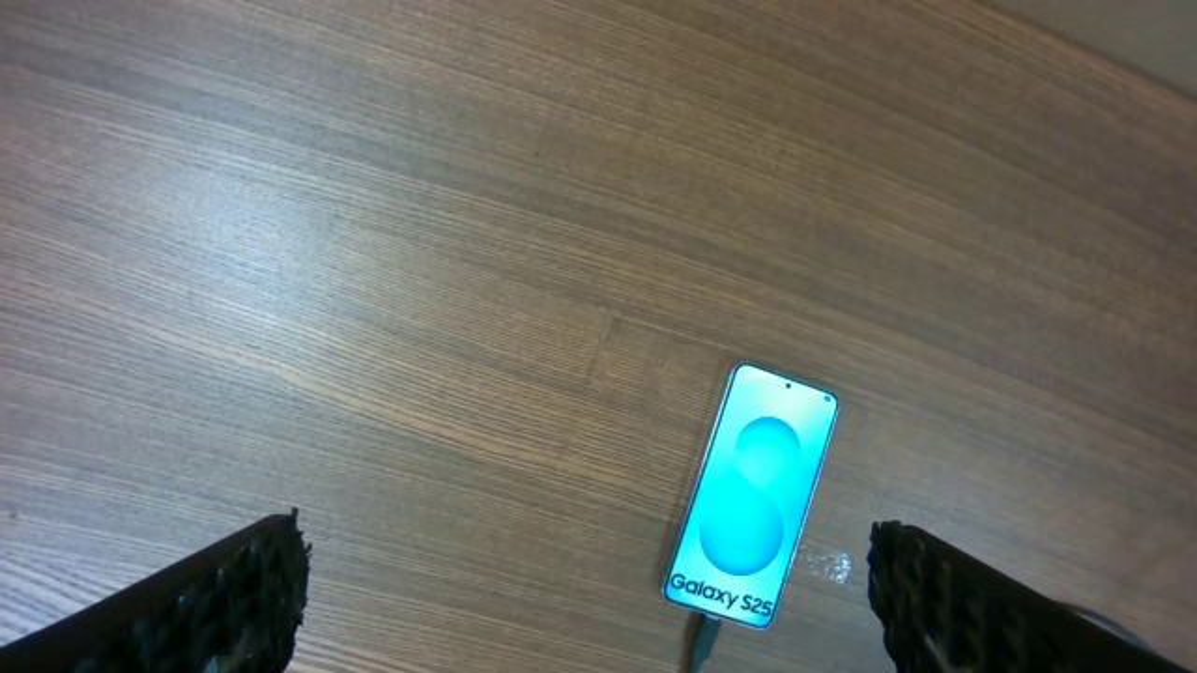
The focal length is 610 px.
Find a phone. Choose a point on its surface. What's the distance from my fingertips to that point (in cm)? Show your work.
Where the fingertips would meet: pixel (593, 552), depth: about 9.5 cm
Phone: pixel (775, 421), depth: about 36.2 cm
Ahead = object depth - fingertip depth = 36.2 - 9.5 = 26.7 cm
Right of the fingertips: about 10.6 cm
Down from the fingertips: about 1.6 cm
Distance = sqrt(ahead^2 + right^2 + down^2) = sqrt(26.7^2 + 10.6^2 + 1.6^2) = 28.8 cm
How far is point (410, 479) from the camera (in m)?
0.339
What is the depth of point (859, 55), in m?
0.392
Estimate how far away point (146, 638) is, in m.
0.063
